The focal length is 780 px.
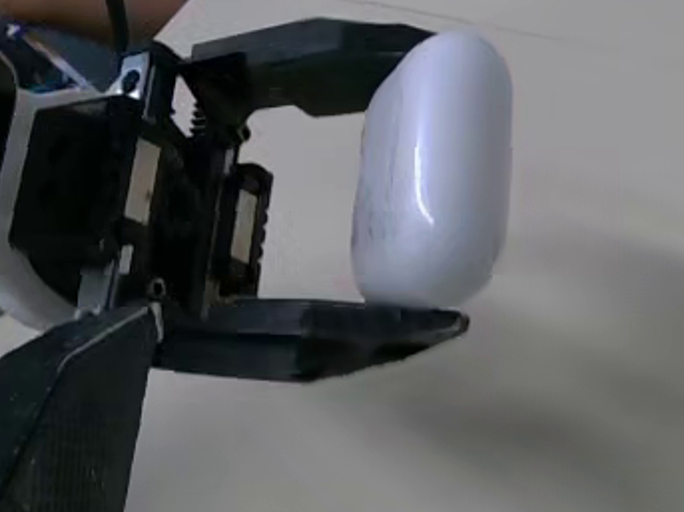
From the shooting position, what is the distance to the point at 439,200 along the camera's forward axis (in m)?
0.137

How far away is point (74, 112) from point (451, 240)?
99 millimetres

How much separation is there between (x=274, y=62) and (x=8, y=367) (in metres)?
0.125

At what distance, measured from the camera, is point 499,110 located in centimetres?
14.5

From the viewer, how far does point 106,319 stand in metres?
0.091

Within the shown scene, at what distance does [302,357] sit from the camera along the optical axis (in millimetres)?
156

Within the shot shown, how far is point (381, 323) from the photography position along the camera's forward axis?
15.2 centimetres

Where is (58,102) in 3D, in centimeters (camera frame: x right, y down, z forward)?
(-6.6, -3.6, 18.4)

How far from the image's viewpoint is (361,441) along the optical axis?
0.304 meters

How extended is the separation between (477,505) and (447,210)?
15.5cm

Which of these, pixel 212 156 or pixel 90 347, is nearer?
pixel 90 347

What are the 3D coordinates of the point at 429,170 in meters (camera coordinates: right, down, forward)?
(0.016, -0.015, 0.140)

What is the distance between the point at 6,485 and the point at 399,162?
3.87 inches

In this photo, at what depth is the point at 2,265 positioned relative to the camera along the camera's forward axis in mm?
179

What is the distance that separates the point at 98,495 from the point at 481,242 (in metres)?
0.082

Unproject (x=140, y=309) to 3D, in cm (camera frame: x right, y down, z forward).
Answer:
(-2.6, 0.7, 10.0)

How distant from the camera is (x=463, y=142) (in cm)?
14.0

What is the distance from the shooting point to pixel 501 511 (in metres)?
0.254

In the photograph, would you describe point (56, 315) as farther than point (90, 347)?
Yes
